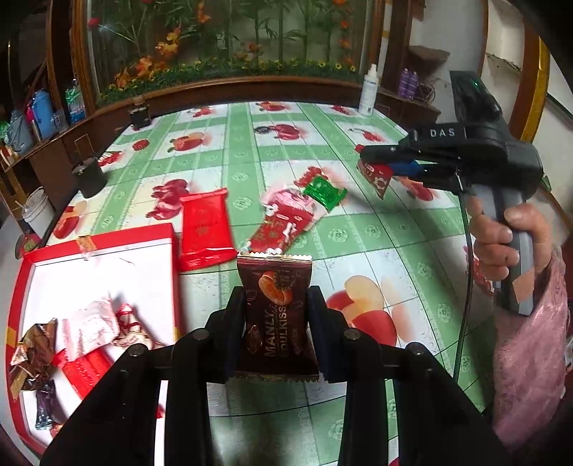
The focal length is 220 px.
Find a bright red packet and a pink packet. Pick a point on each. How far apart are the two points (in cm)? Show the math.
Bright red packet: at (204, 226), depth ≈ 23.0 cm
Pink packet: at (288, 196), depth ≈ 24.6 cm
Offset in the image plane ≈ 9.7 cm
Depth offset = 24.6 − 23.0 = 1.6 cm
Total distance = √(offset in the image plane² + depth offset²) = √(9.7² + 1.6²) = 9.8 cm
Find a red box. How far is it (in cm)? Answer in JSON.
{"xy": [172, 272], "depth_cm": 17.4}
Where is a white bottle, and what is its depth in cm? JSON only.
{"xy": [369, 91], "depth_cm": 51.3}
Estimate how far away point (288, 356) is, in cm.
10.0
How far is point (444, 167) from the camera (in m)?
0.18
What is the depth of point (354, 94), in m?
1.14
